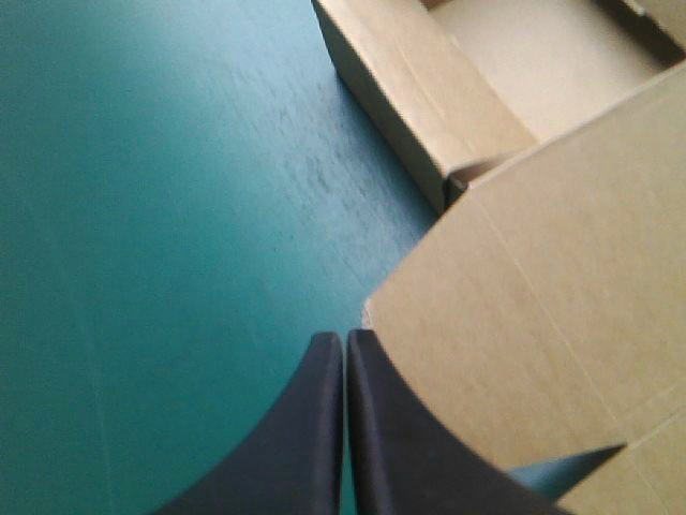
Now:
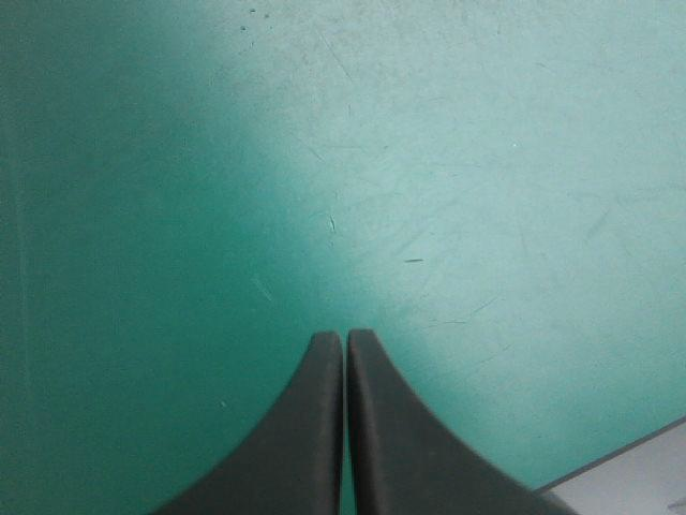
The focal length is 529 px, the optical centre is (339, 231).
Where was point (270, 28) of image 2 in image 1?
[296, 247]
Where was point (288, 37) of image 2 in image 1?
[311, 253]
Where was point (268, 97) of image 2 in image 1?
[300, 304]
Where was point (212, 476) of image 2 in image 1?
on the gripper
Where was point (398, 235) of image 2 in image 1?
hidden
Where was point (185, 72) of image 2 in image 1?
[233, 288]
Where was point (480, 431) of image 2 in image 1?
out of view
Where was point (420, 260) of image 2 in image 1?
hidden
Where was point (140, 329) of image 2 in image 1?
out of view
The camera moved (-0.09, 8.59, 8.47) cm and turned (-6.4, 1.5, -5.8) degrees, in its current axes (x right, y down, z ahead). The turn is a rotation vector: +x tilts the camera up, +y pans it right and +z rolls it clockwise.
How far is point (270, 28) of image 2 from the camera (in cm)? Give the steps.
In image 1: (296, 247)
Lens distortion: small
With the camera's turn undone = (296, 247) rotated by (6.4, -1.5, 5.8) degrees = (283, 183)
Parallax in y = 183 - 28 = 155 px
Pixels from centre = 183 - 231 = -48 px
Depth = (focal length × move down - pixels from centre × move ahead) / parallax = (529 × 8.59 - (-48) × 8.47) / 155 = (4544.11 - (-406.56)) / 155 = 4950.67 / 155 = 31.9 cm
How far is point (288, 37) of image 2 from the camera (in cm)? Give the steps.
In image 1: (311, 253)
Lens distortion: small
With the camera's turn undone = (311, 253) rotated by (6.4, -1.5, 5.8) degrees = (298, 190)
Parallax in y = 190 - 37 = 153 px
Pixels from centre = 190 - 231 = -41 px
Depth = (focal length × move down - pixels from centre × move ahead) / parallax = (529 × 8.59 - (-41) × 8.47) / 153 = (4544.11 - (-347.27)) / 153 = 4891.38 / 153 = 32.0 cm
